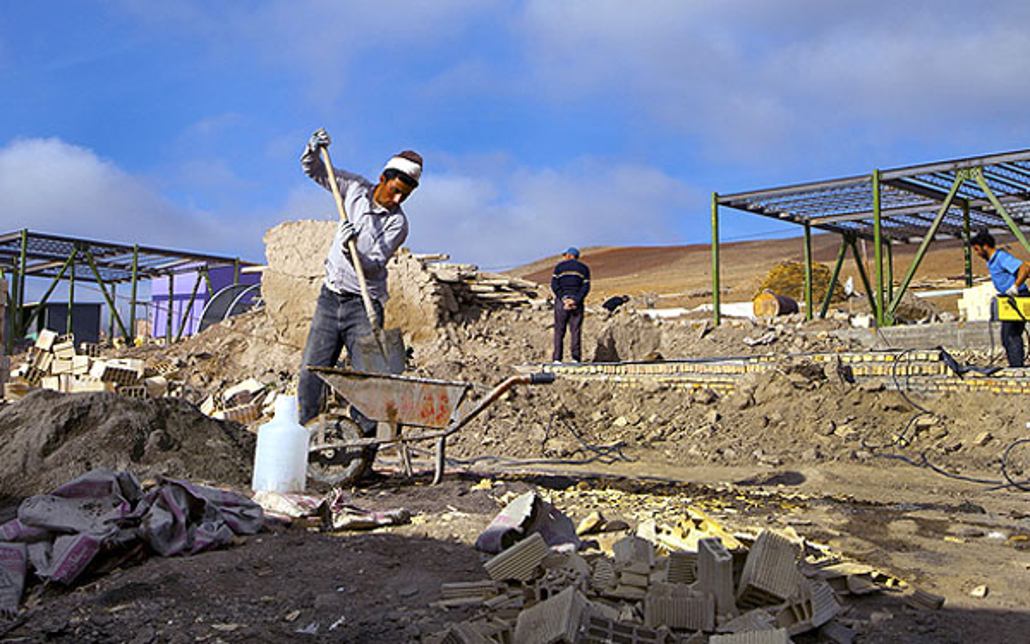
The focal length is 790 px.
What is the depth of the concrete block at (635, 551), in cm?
267.4
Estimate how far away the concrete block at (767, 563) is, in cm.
238.5
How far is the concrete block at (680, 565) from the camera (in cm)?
244.7
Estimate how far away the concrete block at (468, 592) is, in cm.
243.0
